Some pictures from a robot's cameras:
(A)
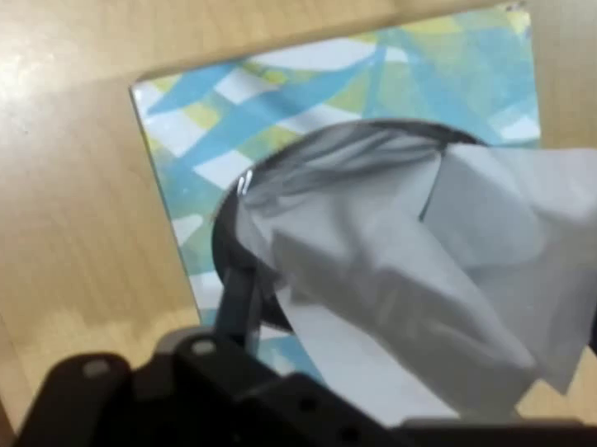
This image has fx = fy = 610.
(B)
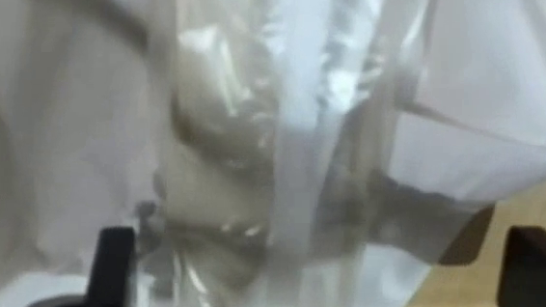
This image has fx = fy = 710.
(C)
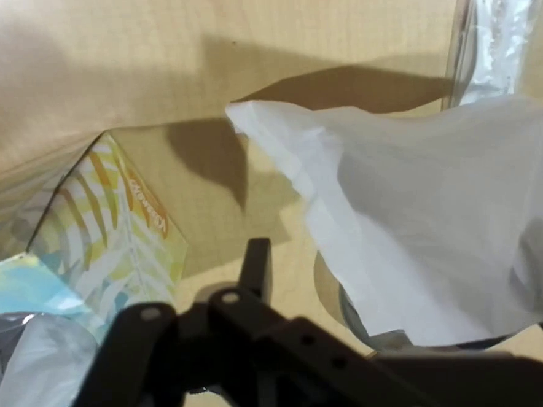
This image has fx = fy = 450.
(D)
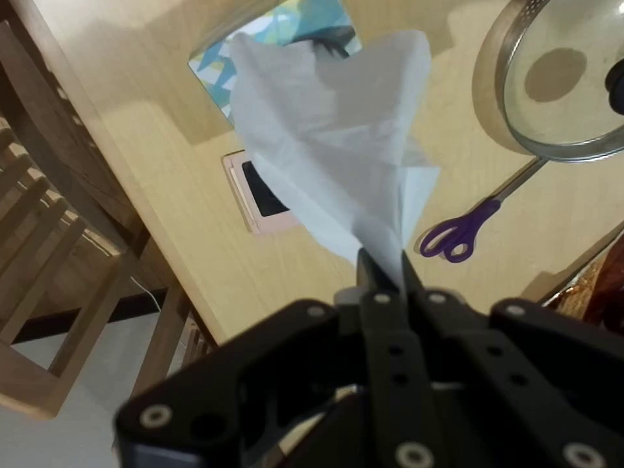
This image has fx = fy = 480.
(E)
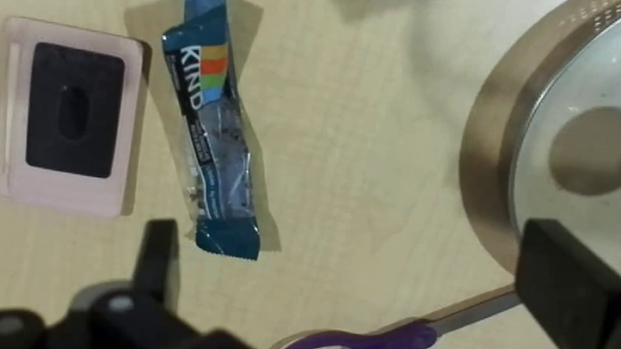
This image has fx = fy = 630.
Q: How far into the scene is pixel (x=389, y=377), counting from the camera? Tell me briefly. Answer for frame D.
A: 0.090 m or so.
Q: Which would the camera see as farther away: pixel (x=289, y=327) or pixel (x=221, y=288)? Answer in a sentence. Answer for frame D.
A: Pixel (x=221, y=288) is the more distant one.
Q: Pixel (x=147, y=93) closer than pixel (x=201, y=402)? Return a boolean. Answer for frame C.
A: true
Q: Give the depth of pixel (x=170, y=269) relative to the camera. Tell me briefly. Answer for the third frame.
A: Approximately 0.331 m.
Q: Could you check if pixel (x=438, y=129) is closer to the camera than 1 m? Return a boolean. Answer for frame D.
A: true
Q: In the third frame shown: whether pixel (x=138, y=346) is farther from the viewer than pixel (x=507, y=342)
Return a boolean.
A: false
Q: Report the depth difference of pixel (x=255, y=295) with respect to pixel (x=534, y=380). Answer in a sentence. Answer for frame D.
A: Depth difference is 0.581 m.
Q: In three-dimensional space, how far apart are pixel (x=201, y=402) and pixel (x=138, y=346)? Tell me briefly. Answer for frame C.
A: Roughly 0.451 m in a straight line.
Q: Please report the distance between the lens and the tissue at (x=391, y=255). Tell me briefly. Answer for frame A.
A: 0.150 m or so.
